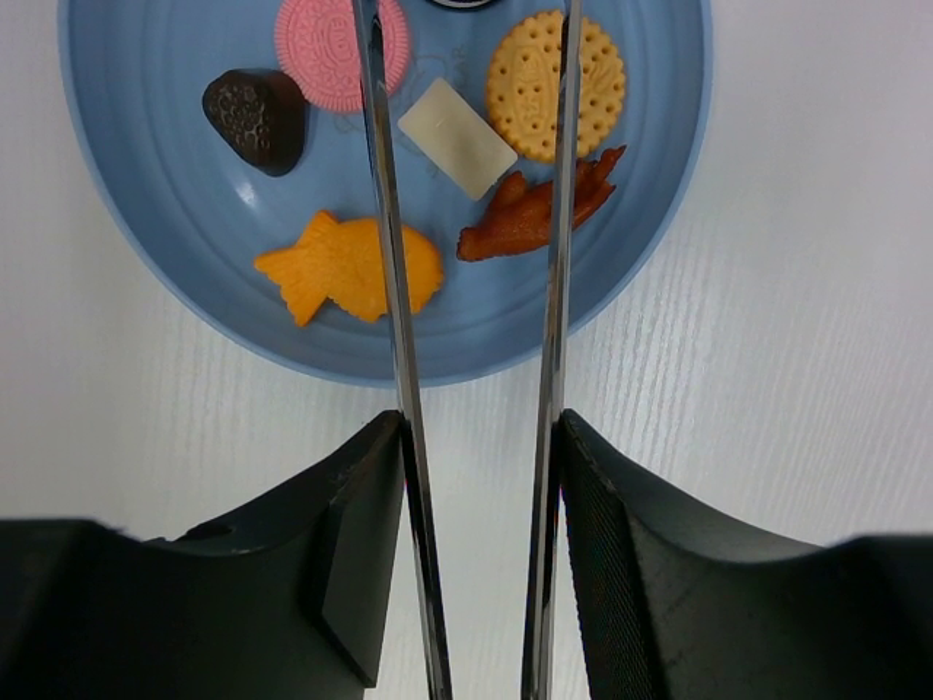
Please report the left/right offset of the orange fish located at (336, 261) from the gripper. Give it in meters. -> From here, 0.048 m left.
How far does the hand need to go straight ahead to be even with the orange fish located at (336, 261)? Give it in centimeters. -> Looks like 6.4 cm.
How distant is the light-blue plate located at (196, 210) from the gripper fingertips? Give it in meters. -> Around 0.127 m to the light-blue plate located at (196, 210).
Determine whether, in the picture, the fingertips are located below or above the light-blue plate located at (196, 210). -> The fingertips appear below the light-blue plate located at (196, 210) in the picture.
